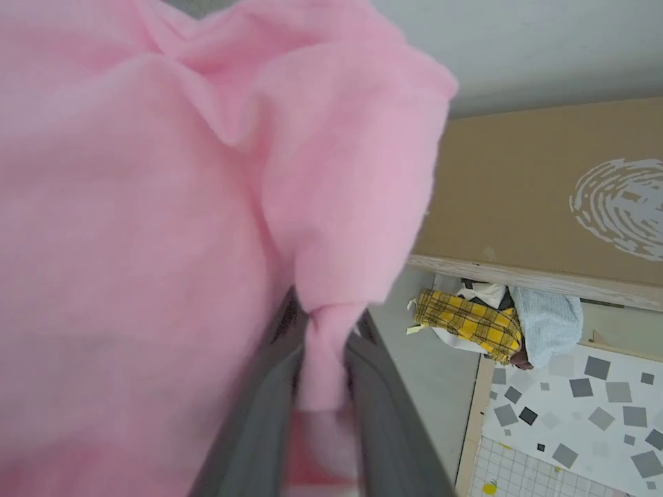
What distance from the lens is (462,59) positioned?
20.10 inches

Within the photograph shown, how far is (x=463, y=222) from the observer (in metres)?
0.510

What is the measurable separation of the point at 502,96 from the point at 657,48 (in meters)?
0.204

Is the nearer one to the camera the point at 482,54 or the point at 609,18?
the point at 609,18

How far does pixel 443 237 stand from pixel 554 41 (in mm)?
294

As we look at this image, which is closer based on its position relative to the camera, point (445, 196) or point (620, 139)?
point (620, 139)

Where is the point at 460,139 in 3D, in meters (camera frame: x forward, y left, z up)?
(0.546, -0.203, 0.174)

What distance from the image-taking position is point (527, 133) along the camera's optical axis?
0.478 m

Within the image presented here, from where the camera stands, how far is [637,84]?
0.474 metres

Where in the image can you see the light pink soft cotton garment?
(90,208)

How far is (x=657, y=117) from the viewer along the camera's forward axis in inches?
15.09

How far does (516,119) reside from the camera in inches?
19.45

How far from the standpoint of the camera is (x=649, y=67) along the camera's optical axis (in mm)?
440

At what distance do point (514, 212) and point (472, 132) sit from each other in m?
0.152

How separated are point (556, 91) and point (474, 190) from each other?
0.696 feet

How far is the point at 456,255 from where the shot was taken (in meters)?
0.504

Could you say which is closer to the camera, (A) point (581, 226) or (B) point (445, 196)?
(A) point (581, 226)

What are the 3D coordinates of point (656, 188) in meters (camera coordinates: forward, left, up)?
(0.366, -0.352, 0.065)
